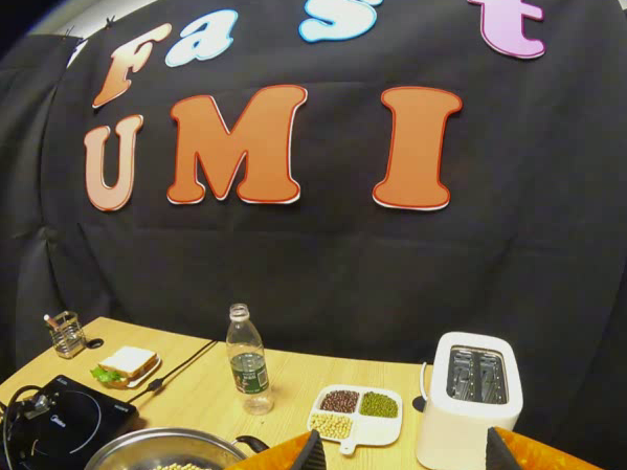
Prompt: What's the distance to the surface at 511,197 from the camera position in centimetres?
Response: around 59.3 centimeters

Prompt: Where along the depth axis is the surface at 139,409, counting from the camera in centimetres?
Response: around 49.0 centimeters

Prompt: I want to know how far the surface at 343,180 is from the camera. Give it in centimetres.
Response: around 67.7 centimeters

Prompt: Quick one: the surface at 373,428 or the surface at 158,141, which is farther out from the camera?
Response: the surface at 158,141

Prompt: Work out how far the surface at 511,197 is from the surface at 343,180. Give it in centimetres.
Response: around 34.3 centimeters

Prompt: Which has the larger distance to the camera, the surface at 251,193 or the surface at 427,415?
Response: the surface at 251,193

